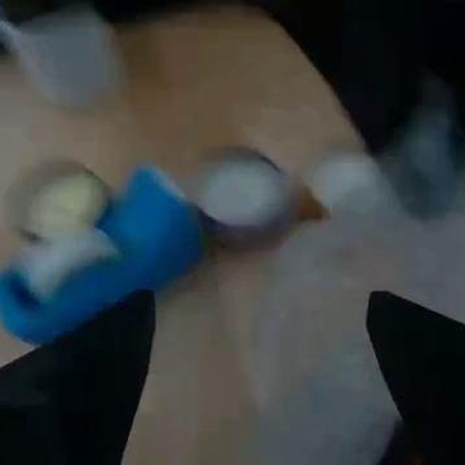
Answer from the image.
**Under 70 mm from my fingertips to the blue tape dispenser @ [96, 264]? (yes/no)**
No

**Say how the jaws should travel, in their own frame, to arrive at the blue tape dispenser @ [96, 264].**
Left: 81 mm, down: 40 mm and forward: 120 mm

